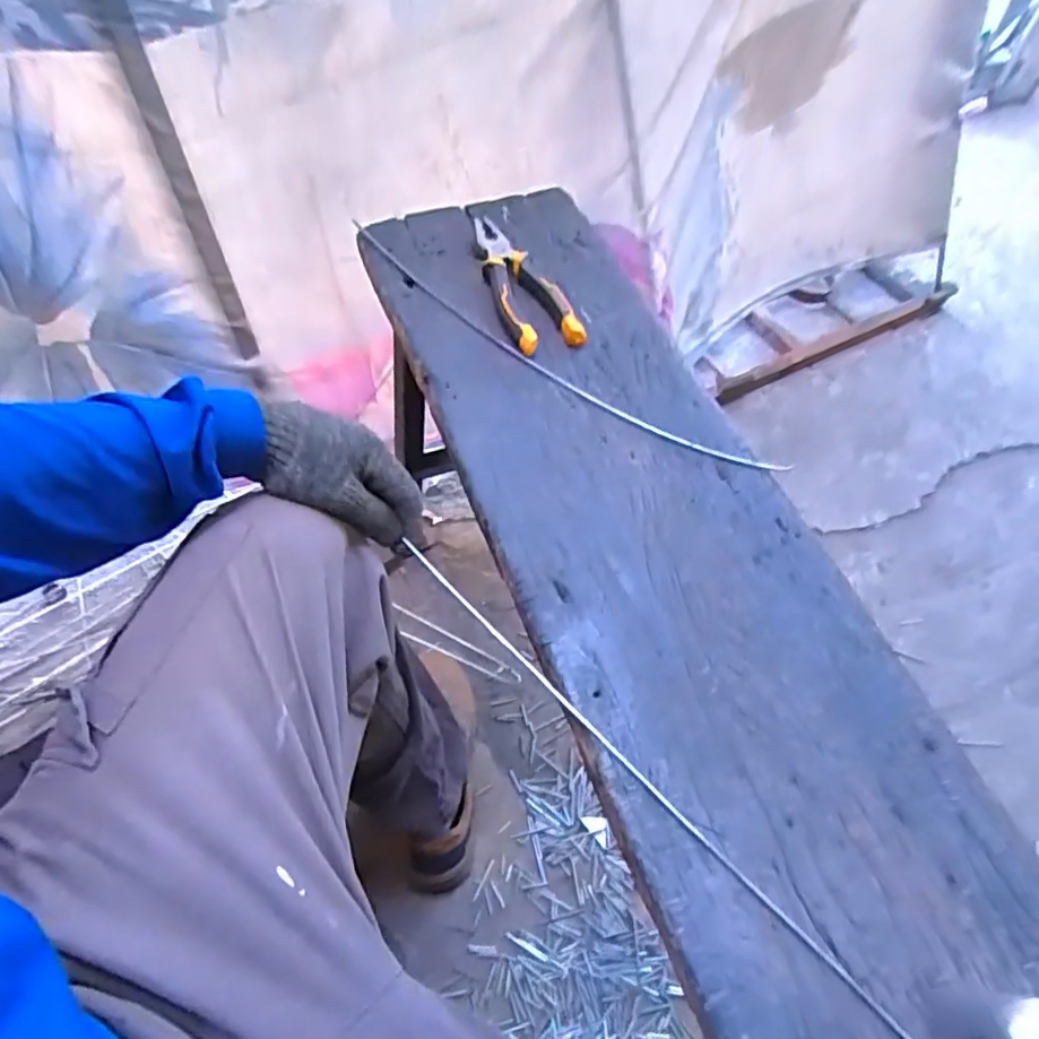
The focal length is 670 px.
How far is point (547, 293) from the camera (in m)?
0.675
